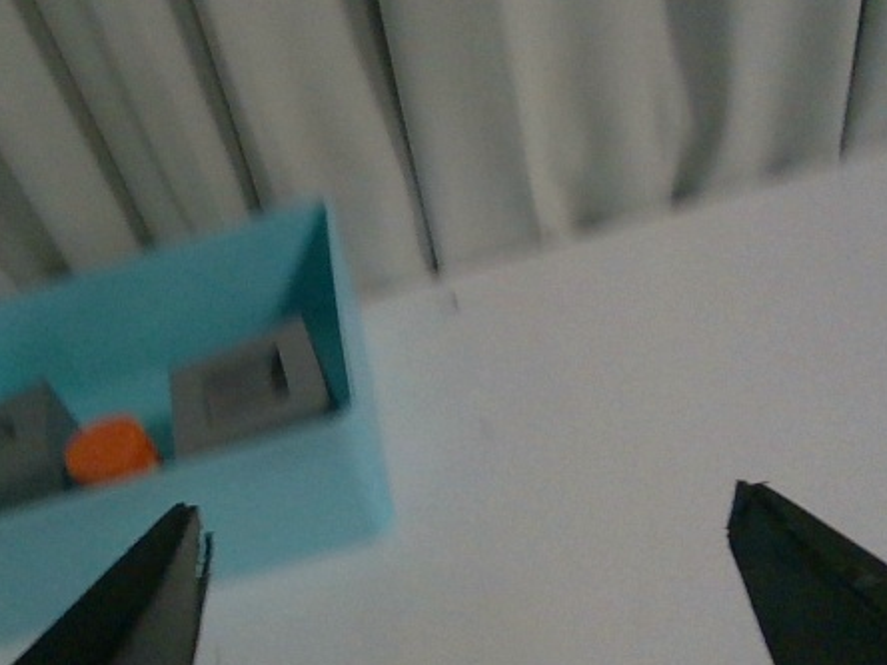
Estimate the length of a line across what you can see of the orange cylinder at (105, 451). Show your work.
Actual size ≈ 4.8 cm
Edge pixels: (66, 462), (151, 439)
Size in the image = √((151 − 66)² + (462 − 439)²) = 88 px
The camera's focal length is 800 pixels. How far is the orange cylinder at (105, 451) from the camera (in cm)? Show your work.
Depth = focal length × actual size ÷ size in the image = 800 × 4.8 ÷ 88 = 43.6 cm
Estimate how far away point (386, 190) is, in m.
0.589
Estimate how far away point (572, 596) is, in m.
0.396
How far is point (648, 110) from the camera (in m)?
0.579
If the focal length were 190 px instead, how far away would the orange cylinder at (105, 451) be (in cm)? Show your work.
Depth = focal length × actual size ÷ size in the image = 190 × 4.8 ÷ 88 = 10.4 cm
